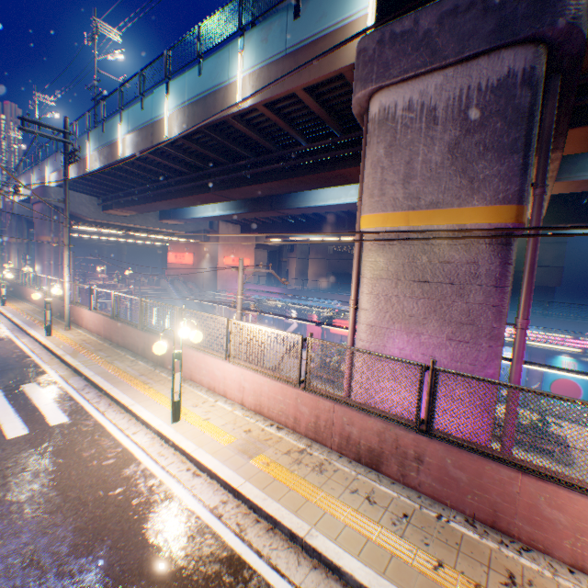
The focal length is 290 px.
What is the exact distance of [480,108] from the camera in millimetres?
5617

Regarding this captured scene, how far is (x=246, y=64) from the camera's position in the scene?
10414 mm

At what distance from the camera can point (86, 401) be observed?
7977 millimetres

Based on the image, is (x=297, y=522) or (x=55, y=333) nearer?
(x=297, y=522)

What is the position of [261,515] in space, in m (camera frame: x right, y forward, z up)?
(-0.51, 4.57, -3.45)

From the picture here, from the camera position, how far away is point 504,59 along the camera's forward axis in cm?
536

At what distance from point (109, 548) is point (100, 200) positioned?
3044 cm

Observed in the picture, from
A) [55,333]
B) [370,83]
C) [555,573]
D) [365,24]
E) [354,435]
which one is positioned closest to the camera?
[555,573]

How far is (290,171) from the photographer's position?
1375 cm

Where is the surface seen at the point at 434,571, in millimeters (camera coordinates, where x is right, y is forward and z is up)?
(1767, 3707, -3504)

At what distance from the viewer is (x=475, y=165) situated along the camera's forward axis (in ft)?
18.7

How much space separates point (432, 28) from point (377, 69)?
3.96 ft

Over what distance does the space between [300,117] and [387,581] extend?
43.0ft

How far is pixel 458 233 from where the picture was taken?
235 inches

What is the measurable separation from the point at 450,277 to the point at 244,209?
1994cm

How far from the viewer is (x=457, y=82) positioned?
19.1ft

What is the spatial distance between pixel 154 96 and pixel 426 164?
1433 cm

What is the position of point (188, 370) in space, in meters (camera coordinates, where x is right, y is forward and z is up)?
(-3.29, 9.19, -2.40)

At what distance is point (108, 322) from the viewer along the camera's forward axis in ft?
42.4

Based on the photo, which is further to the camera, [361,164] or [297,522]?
[361,164]

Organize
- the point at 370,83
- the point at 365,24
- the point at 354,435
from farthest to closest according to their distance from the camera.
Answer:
the point at 365,24, the point at 370,83, the point at 354,435

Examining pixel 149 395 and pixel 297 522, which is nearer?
pixel 297 522

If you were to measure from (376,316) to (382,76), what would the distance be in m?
5.48
